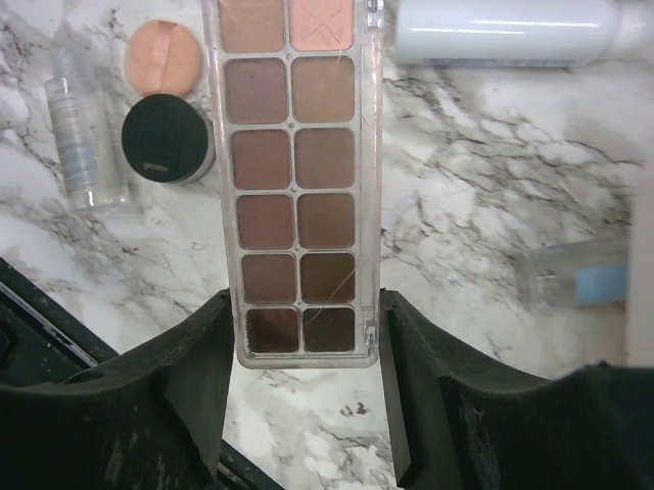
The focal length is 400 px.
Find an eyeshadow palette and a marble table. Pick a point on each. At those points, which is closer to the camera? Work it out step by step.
Eyeshadow palette: at (293, 174), depth ≈ 12.2 cm
Marble table: at (480, 184), depth ≈ 28.5 cm
Compare the depths: 12.2 < 28.5
Closer to the camera: eyeshadow palette
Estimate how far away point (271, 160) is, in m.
0.121
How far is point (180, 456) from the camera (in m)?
0.086
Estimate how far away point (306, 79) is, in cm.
11.5
